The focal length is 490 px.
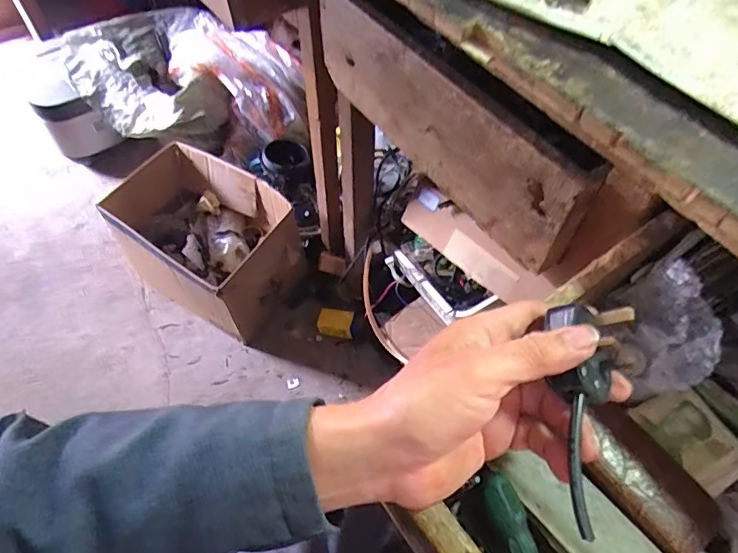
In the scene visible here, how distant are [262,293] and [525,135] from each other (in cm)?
78.8

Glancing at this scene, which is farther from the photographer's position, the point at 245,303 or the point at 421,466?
the point at 245,303

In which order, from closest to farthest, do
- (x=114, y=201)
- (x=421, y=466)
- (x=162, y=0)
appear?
(x=421, y=466), (x=114, y=201), (x=162, y=0)

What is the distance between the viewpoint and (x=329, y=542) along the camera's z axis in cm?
44.6

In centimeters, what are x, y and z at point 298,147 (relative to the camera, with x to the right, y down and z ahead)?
(-17.6, -32.3, 122.9)

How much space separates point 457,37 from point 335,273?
83.4 cm

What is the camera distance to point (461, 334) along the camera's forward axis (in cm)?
26.7

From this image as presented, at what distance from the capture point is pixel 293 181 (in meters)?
1.207

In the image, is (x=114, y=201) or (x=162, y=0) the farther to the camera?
(x=162, y=0)

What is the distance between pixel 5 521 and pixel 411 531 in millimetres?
272

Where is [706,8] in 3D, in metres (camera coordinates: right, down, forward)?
(0.265, -0.210, 0.384)

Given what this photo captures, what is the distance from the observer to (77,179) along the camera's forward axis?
1.352 metres

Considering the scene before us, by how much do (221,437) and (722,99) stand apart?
14.72 inches

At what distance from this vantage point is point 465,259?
2.644 feet

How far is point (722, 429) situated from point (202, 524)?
0.374m

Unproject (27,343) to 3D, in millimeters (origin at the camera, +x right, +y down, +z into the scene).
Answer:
(-763, 149, 1096)

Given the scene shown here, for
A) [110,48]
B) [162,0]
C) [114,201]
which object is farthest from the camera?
[162,0]

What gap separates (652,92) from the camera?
332 millimetres

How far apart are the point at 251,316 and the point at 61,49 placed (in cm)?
87.1

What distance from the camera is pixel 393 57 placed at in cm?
51.8

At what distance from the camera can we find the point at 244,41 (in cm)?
124.5

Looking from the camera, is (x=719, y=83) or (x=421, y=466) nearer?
(x=421, y=466)

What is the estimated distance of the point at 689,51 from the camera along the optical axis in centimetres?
35.5
